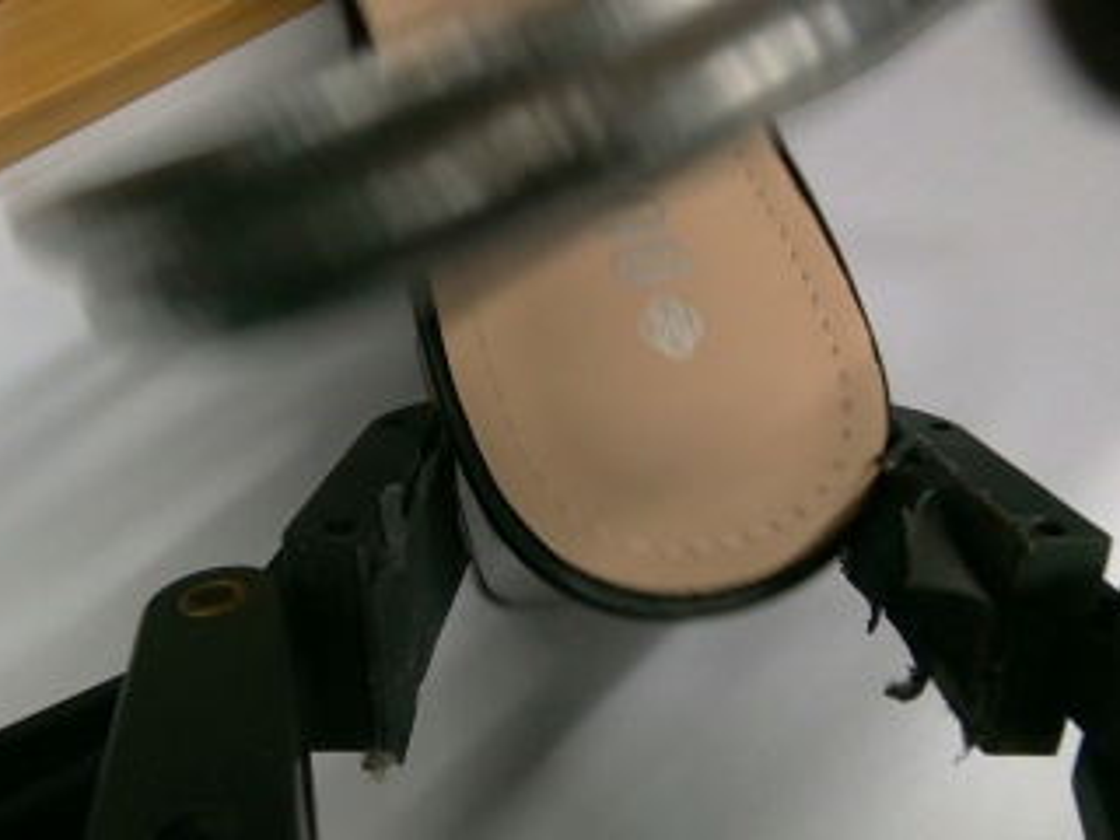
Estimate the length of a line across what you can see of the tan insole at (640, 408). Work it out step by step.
Physical size ≈ 4.9 cm
Edge pixels: (492, 472), (862, 313)
Size in pixels = √((862 - 492)² + (472 - 313)²) = 403 px
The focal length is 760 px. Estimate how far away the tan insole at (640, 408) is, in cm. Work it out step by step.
Depth = focal length · physical size / size in pixels = 760 · 4.9 / 403 = 9.2 cm
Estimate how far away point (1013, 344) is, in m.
0.157
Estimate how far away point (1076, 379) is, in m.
0.157
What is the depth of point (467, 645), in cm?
12.5
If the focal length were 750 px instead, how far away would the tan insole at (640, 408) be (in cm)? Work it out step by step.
Depth = focal length · physical size / size in pixels = 750 · 4.9 / 403 = 9.1 cm
